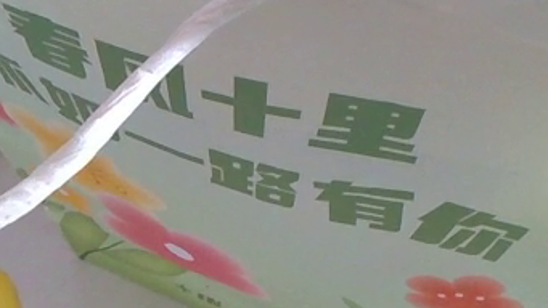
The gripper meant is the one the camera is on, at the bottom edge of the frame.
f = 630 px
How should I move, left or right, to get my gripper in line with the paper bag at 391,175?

Hmm, right.

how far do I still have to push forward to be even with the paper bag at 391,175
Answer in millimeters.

Roughly 33 mm.

